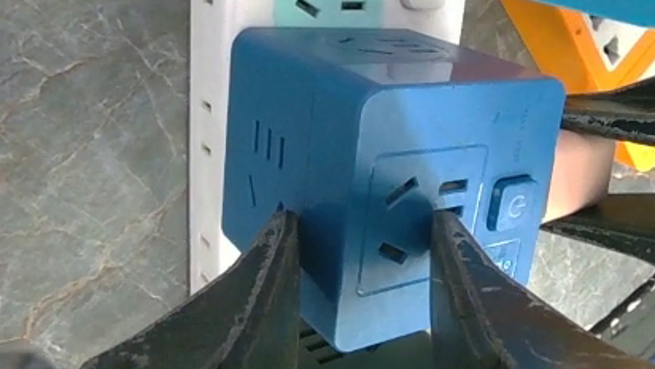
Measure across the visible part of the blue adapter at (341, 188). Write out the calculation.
Physical span ≈ 7.7 cm
Edge pixels: (225, 181), (544, 201)
Span in the image = √((544 − 225)² + (201 − 181)²) = 320 px
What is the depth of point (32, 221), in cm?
18.9
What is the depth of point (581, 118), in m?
0.198
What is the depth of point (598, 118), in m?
0.196
